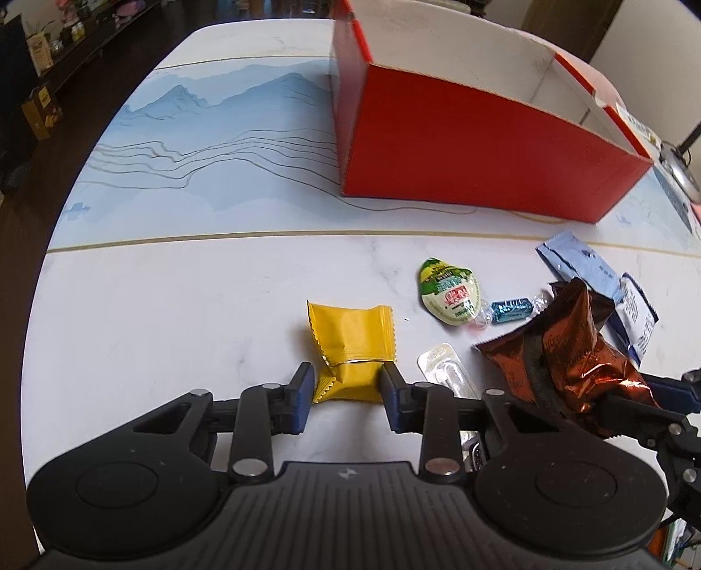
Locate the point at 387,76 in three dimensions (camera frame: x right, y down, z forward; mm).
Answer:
(21, -112, 144)

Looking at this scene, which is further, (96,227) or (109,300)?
(96,227)

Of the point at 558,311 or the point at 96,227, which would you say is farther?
the point at 96,227

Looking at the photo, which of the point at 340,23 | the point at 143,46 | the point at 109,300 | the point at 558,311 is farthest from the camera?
the point at 143,46

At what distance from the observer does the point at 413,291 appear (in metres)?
0.210

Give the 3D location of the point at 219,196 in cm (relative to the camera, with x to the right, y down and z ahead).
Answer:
(-9.4, -7.1, 22.4)

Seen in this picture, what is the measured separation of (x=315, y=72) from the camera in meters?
0.322

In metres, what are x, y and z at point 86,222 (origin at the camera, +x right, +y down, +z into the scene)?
(-0.210, -0.056, 0.199)

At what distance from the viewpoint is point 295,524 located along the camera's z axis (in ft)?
0.143

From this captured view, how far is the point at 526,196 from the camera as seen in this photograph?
239mm

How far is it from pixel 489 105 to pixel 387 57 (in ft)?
0.727

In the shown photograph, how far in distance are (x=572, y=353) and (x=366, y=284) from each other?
12.9 cm

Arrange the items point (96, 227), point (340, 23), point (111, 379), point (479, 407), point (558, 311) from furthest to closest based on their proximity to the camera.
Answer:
point (340, 23), point (96, 227), point (111, 379), point (558, 311), point (479, 407)

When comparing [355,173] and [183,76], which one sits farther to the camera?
[183,76]

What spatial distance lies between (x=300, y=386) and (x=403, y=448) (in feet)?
0.270

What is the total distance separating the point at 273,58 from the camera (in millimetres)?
331

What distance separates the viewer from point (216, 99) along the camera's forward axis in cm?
27.9

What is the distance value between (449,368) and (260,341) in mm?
114

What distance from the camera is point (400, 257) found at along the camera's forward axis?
22.0 centimetres

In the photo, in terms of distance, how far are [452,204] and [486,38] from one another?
0.795 feet

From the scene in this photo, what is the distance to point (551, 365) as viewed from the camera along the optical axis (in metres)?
0.134

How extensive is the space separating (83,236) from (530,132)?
0.333 metres

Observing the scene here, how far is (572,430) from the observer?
0.205 ft
